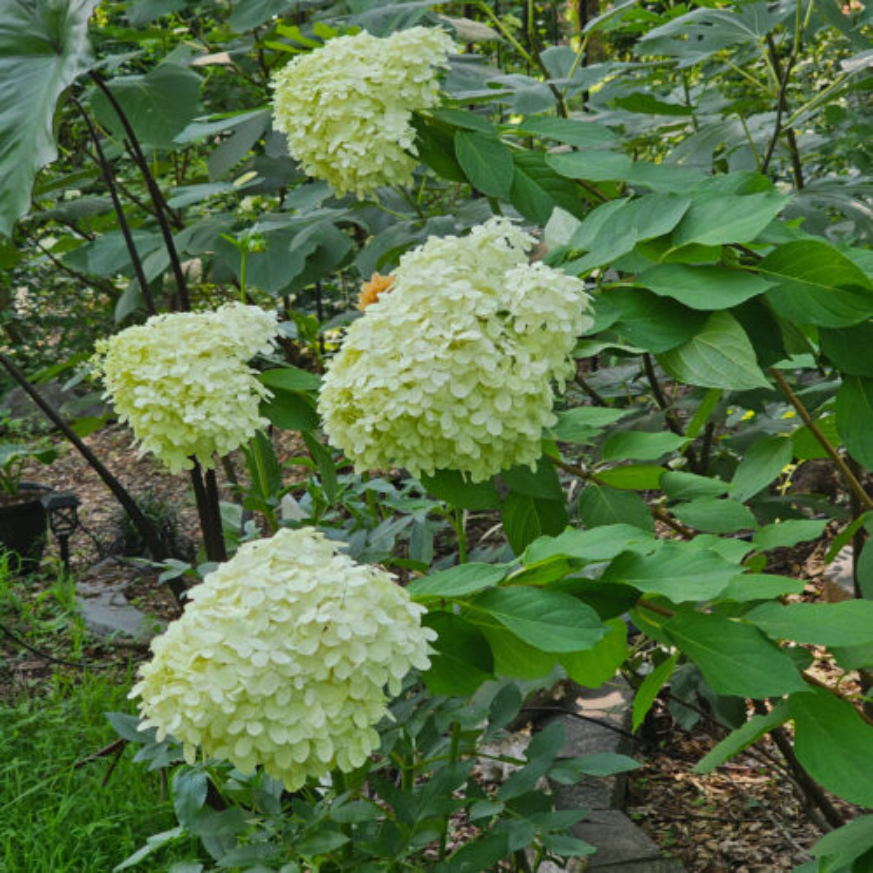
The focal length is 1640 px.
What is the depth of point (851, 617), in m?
1.225
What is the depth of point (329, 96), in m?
1.576
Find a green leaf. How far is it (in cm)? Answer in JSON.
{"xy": [734, 657], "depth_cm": 120.3}
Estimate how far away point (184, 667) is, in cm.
121.3
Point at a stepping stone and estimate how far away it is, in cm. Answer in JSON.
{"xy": [112, 611], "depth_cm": 396.8}
